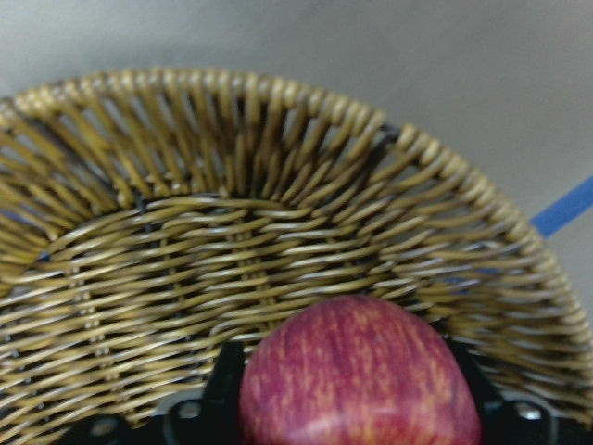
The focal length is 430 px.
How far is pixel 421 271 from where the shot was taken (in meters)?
0.147

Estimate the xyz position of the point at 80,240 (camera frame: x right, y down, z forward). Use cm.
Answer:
(-7.4, 0.6, 14.5)

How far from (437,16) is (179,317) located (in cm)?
13.5

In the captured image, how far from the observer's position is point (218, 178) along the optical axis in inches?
5.52

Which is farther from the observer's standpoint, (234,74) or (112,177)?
(112,177)

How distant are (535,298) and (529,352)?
24 millimetres

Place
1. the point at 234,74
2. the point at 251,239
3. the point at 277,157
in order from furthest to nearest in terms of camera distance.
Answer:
1. the point at 251,239
2. the point at 277,157
3. the point at 234,74

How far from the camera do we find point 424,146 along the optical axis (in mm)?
109

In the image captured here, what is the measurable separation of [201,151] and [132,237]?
0.042 m

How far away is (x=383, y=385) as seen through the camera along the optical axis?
101mm

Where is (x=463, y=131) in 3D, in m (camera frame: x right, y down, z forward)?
(0.057, -0.032, 0.148)

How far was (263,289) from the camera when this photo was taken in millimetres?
153

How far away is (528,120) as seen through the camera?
0.148 m

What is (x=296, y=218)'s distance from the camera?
5.79 inches

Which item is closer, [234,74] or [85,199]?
[234,74]

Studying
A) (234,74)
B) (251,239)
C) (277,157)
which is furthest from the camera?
(251,239)

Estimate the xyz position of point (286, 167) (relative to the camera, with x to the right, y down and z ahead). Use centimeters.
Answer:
(-0.4, -1.7, 13.1)

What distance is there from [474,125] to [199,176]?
95 mm

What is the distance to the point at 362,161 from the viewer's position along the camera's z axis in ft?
0.390

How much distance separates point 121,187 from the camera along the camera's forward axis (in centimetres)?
13.6

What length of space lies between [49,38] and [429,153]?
0.122 m

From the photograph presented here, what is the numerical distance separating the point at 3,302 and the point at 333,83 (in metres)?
0.136
